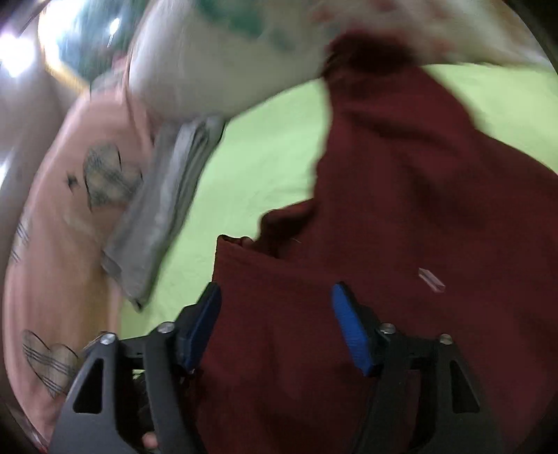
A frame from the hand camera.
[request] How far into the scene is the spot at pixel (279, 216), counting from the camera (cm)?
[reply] Approximately 23.3 cm.
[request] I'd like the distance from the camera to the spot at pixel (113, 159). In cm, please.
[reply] The spot at pixel (113, 159) sits about 46.9 cm away.
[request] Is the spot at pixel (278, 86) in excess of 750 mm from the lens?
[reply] no
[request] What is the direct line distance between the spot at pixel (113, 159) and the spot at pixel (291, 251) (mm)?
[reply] roughly 591 mm
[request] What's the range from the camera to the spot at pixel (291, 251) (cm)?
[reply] The depth is 22.4 cm.
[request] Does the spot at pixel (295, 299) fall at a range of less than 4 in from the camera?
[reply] no
